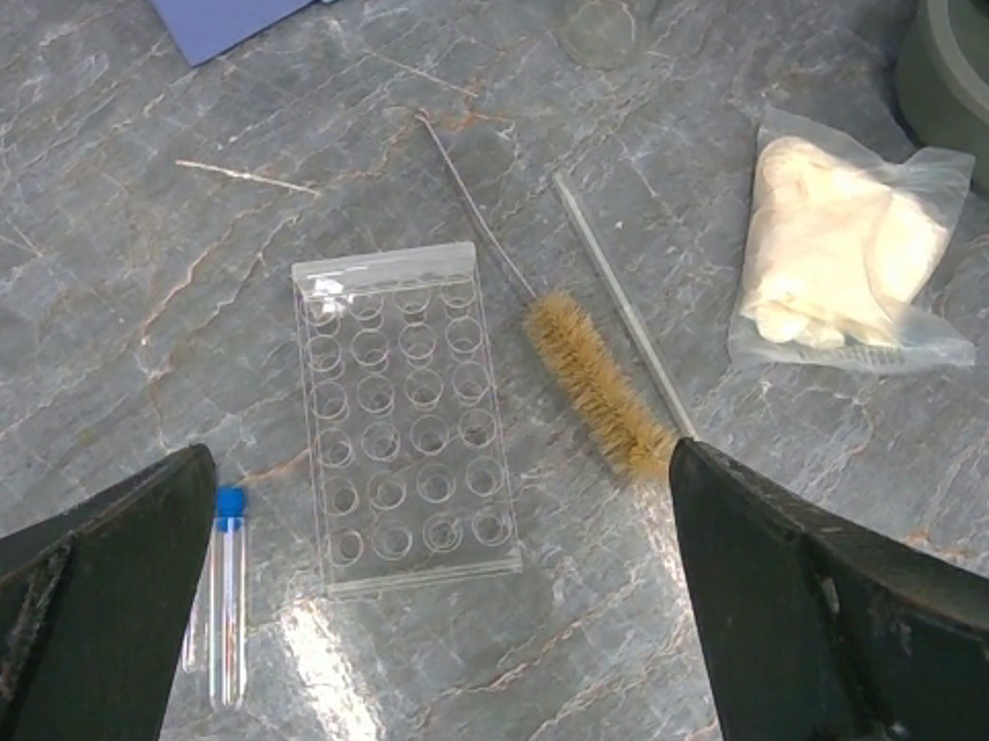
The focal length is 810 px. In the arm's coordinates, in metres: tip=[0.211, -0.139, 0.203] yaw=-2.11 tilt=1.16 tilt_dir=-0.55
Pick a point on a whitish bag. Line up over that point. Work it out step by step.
Whitish bag: at (852, 228)
Where the gripper would land: (445, 538)
Gap right in the image ≈ 0.176 m
Gap up in the image ≈ 0.127 m
Image right, in the arm's axes = (cos(yaw), sin(yaw)) = (cos(-2.11), sin(-2.11)) = (-0.513, -0.858)
Image up, in the arm's axes = (-sin(yaw), cos(yaw)) = (0.858, -0.513)
Move = gap right × image right + gap up × image up = 0.176 × (-0.513, -0.858) + 0.127 × (0.858, -0.513) = (0.019, -0.216) m
Goal = tip + move = (0.211, -0.139) + (0.019, -0.216) = (0.230, -0.355) m
Length of the move = √(0.019² + (-0.216)²) = 0.217 m
Lined up to begin with (within 0.02 m)? 0.217 ≥ 0.02, so no
